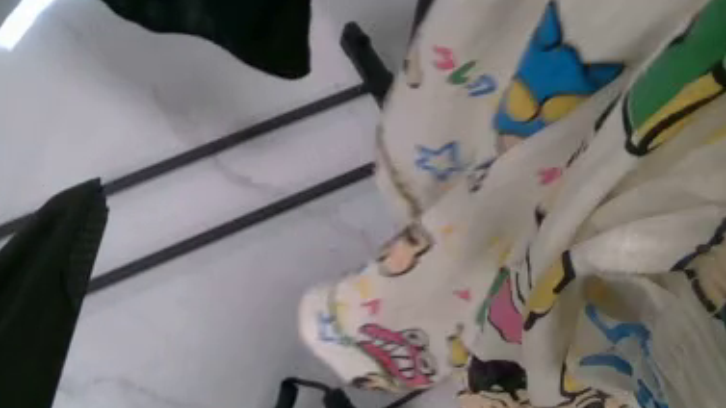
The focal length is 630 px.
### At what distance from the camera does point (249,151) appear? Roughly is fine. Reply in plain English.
Looking through the camera, point (249,151) is about 100 cm away.

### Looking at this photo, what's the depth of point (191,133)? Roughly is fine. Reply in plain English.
The picture puts point (191,133) at a depth of 100 cm.

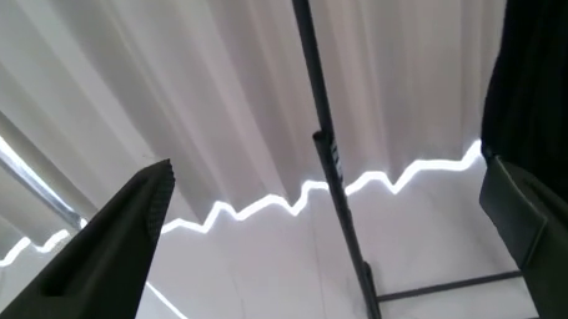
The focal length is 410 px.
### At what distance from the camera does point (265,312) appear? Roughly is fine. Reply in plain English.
Looking through the camera, point (265,312) is about 125 cm away.

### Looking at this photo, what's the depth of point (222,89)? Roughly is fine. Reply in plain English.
The picture puts point (222,89) at a depth of 122 cm.

